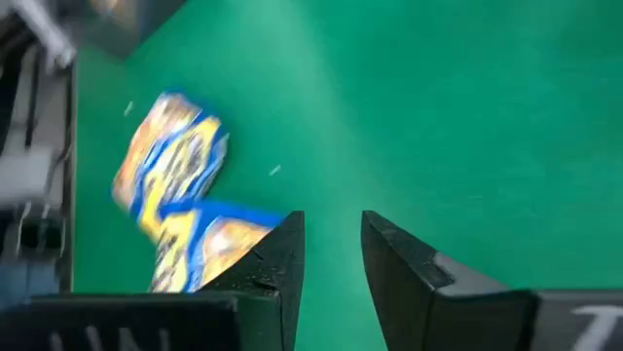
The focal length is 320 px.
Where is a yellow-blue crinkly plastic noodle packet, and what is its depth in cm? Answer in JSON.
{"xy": [178, 145], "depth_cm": 30.9}
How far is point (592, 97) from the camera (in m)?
0.210
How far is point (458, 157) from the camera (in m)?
0.232
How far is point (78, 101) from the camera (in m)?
0.459
